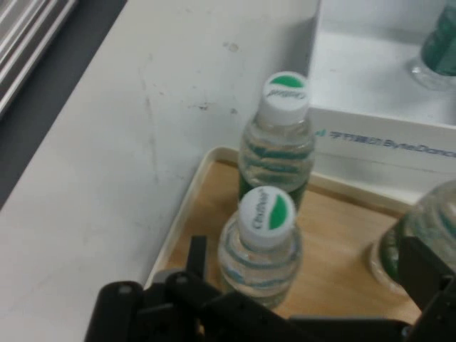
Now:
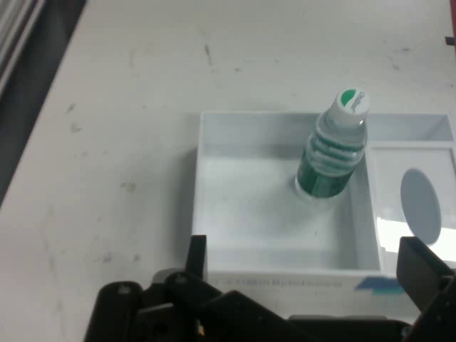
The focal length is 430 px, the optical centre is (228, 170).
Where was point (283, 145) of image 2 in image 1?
[403, 28]
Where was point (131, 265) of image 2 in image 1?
[228, 117]
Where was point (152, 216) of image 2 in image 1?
[254, 76]
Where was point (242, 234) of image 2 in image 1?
[349, 106]
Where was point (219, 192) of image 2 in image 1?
[327, 64]
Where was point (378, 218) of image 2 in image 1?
out of view
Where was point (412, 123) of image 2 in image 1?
out of view
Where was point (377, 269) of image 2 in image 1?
out of view
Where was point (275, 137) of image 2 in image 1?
[398, 14]
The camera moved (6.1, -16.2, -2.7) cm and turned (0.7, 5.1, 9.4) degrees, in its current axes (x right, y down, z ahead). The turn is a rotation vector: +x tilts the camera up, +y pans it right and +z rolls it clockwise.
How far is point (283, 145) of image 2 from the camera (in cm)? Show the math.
Same point in image 1: (403, 28)
Lens distortion: small
Without the rotation = (403, 28) rotated by (-0.7, -5.1, -9.4) degrees = (335, 15)
Parallax in y = 15 - 145 = -130 px
Pixels from centre = 15 - 170 = -155 px
Depth = (focal length * move down - pixels from centre * move ahead) / parallax = (430 * (-16.2) - (-155) * (-2.7)) / (-130) = (-6966 - 418.5) / (-130) = -7384.5 / (-130) = 56.8 cm
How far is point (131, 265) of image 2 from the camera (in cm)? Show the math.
Same point in image 1: (228, 117)
Lens distortion: small
Without the rotation = (228, 117) rotated by (-0.7, -5.1, -9.4) degrees = (182, 126)
Parallax in y = 126 - 265 = -139 px
Pixels from centre = 126 - 170 = -44 px
Depth = (focal length * move down - pixels from centre * move ahead) / parallax = (430 * (-16.2) - (-44) * (-2.7)) / (-139) = (-6966 - 118.8) / (-139) = -7084.8 / (-139) = 51.0 cm
